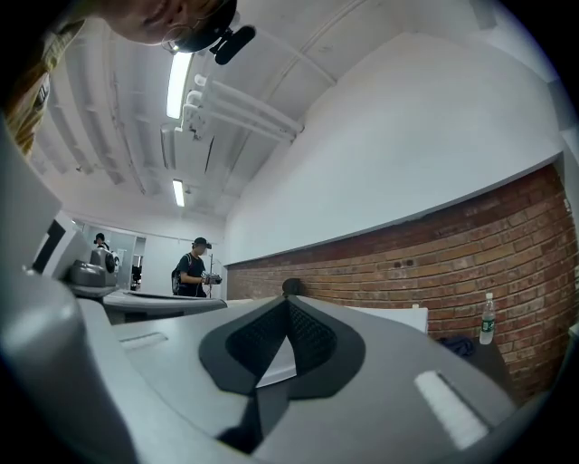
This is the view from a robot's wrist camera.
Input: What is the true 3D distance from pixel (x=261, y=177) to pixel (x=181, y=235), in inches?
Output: 128.1
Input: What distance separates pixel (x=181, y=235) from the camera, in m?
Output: 3.522
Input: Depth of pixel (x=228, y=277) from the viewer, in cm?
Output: 375.1
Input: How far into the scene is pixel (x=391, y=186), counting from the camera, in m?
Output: 0.628
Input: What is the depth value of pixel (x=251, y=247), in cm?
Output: 209.0
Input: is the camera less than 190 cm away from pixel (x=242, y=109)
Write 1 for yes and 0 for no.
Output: 1
